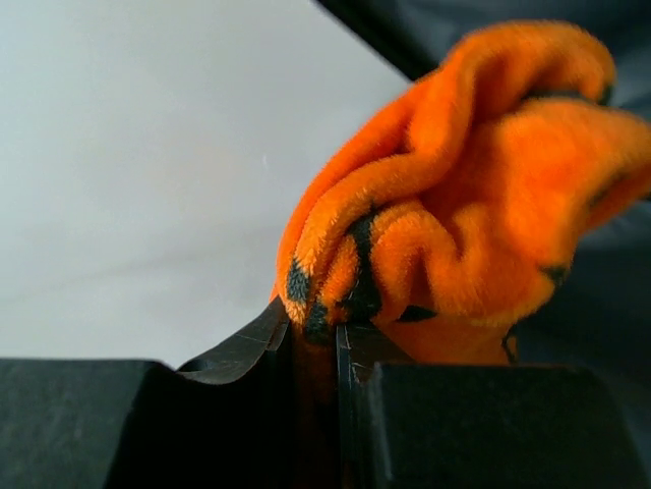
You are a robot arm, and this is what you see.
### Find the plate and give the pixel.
I can't find the plate in this picture.

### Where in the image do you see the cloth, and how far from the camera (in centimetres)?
<478, 205>, 11.8 centimetres

